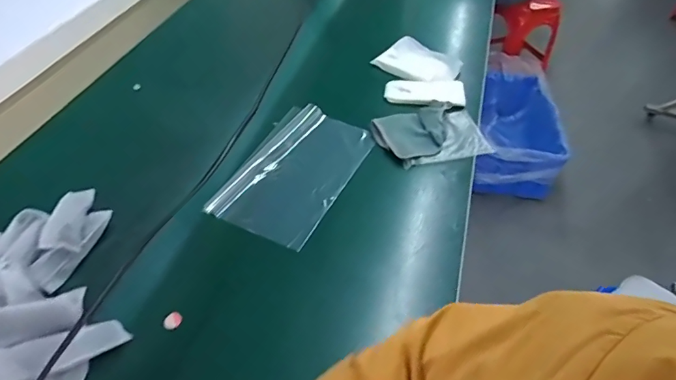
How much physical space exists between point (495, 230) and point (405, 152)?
4.057 feet

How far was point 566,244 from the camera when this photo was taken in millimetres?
2022

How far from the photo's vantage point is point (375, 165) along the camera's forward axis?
35.97 inches

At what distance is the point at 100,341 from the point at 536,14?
90.40 inches

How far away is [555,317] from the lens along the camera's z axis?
0.269 m

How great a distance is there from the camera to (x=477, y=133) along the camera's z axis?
100.0 cm

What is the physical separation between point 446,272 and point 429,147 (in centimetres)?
29.7

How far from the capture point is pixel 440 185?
0.908 m

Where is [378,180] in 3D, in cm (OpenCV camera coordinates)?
(8.0, -1.9, 88.8)

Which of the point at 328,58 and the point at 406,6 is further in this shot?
the point at 406,6

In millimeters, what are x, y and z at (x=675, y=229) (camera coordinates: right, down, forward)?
(1525, 179, 1968)

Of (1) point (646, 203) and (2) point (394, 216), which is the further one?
(1) point (646, 203)

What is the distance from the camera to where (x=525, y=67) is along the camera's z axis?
2220 mm

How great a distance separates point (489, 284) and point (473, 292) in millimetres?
91

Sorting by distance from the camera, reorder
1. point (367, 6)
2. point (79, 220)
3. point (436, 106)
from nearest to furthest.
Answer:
point (79, 220) < point (436, 106) < point (367, 6)

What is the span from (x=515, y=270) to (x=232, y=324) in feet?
5.439

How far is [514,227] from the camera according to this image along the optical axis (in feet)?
6.594

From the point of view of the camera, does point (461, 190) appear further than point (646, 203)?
No

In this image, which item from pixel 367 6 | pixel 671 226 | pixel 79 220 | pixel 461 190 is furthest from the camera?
pixel 671 226

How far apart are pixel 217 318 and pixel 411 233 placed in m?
0.363

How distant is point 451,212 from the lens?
2.805 feet

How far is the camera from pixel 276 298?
28.44 inches

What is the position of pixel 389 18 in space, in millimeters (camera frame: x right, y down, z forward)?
(211, -691, 1867)
